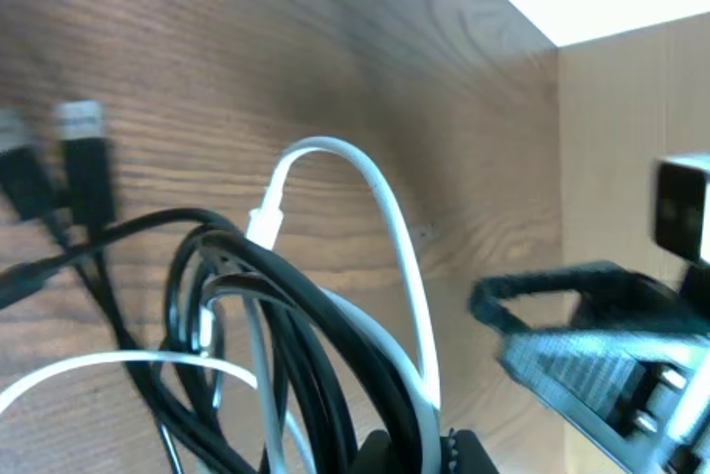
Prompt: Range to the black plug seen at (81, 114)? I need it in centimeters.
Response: 23.0 cm.

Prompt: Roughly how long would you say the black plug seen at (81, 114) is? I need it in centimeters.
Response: 5.9 cm.

